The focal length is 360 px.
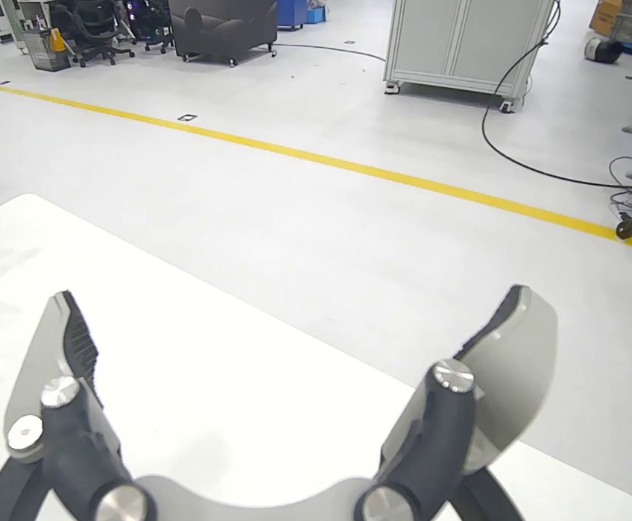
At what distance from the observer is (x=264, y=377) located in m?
0.383

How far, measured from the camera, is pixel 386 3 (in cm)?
538.6

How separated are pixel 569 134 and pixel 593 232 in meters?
1.088

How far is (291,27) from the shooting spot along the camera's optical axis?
4.359 meters

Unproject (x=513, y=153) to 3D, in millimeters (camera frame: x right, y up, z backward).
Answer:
(1132, 618, -2141)

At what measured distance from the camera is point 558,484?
31.9 cm

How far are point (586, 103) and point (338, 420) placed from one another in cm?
342.5

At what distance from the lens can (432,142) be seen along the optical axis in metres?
2.219

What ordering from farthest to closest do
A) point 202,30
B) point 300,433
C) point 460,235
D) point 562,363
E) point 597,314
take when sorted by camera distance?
point 202,30
point 460,235
point 597,314
point 562,363
point 300,433

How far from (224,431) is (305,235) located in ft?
4.029

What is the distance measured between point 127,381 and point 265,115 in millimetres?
2378

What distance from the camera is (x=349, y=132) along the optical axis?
7.516 ft

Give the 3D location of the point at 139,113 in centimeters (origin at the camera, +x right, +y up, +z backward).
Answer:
(-125.4, 105.1, -240.6)

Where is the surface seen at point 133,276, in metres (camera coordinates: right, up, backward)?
(-0.262, -0.023, -0.483)

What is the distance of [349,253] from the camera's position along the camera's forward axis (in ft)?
4.793

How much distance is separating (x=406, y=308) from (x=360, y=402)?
3.057 feet

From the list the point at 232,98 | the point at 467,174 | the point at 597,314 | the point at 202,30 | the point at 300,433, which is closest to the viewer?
the point at 300,433

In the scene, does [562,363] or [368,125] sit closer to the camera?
[562,363]

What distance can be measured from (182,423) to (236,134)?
2151 millimetres

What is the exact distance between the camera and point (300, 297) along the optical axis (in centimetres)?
127.8

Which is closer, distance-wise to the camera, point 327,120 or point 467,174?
point 467,174

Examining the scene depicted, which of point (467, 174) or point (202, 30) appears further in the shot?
point (202, 30)

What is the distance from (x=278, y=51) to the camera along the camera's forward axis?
12.225ft
